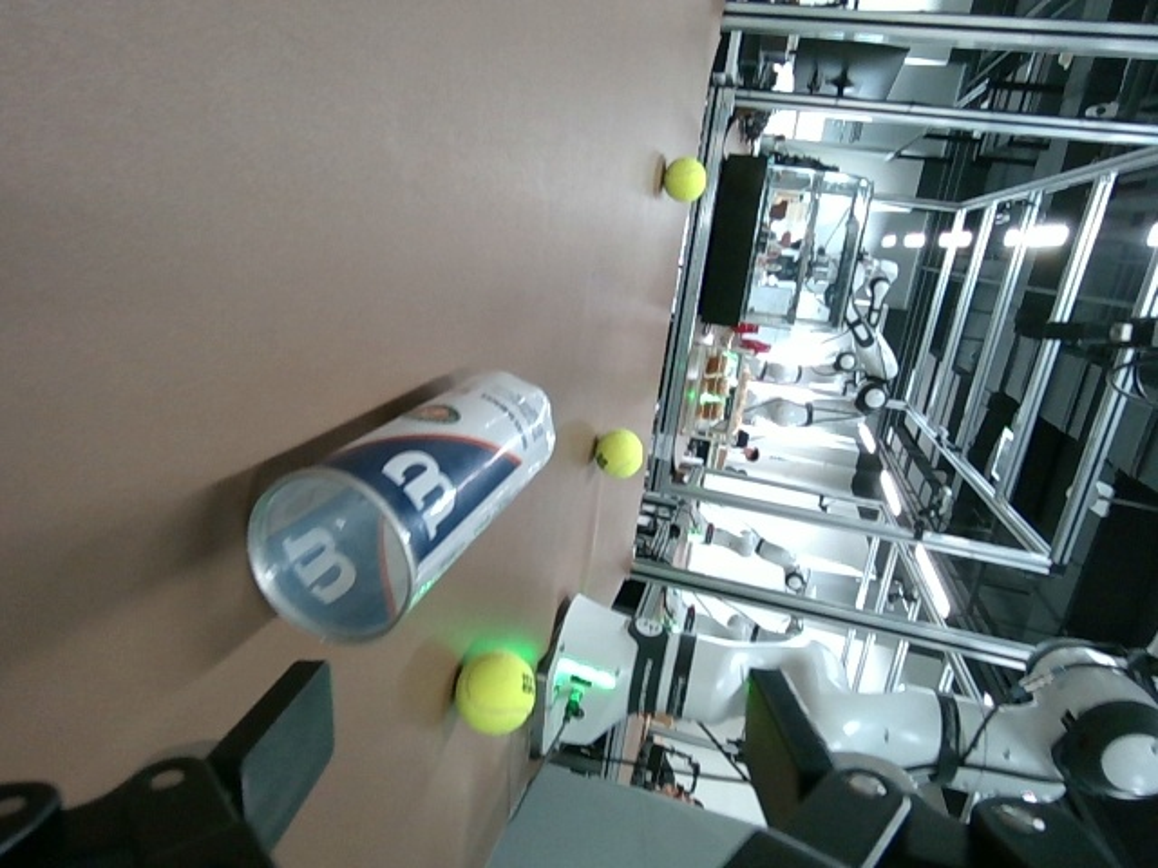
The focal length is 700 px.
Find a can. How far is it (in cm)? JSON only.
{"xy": [355, 534], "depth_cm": 28.3}
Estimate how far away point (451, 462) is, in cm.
32.7
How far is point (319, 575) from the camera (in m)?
0.291
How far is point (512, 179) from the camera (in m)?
0.495
